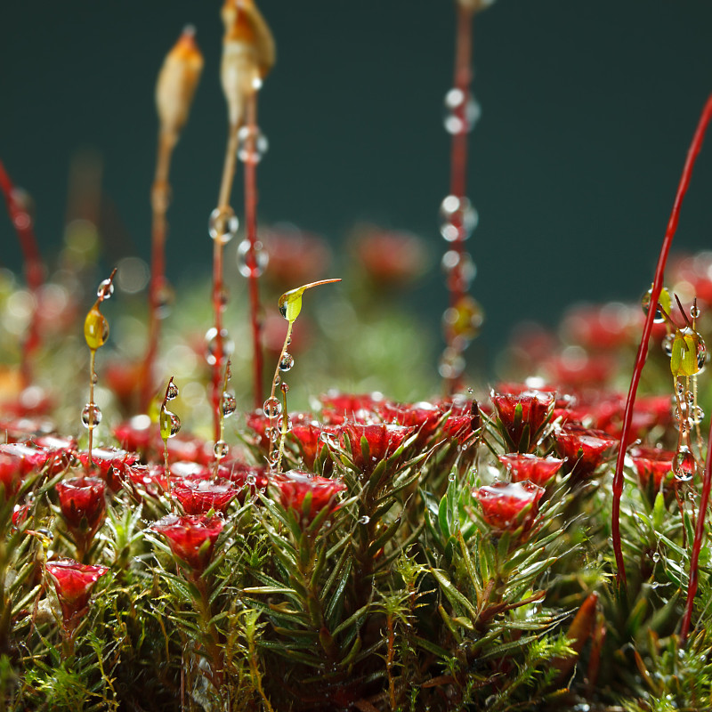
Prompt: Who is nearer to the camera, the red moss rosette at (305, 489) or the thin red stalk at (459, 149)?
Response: red moss rosette

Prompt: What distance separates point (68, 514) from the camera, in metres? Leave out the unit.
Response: 0.056

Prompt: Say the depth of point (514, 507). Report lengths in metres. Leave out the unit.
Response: 0.052

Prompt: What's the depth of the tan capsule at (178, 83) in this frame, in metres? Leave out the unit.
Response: 0.071

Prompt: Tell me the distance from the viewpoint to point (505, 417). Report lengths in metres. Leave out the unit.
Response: 0.059

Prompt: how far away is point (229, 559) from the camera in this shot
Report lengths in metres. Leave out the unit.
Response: 0.055

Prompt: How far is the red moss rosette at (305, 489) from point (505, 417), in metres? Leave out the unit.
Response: 0.013

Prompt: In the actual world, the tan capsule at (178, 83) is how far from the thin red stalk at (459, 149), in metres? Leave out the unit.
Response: 0.021

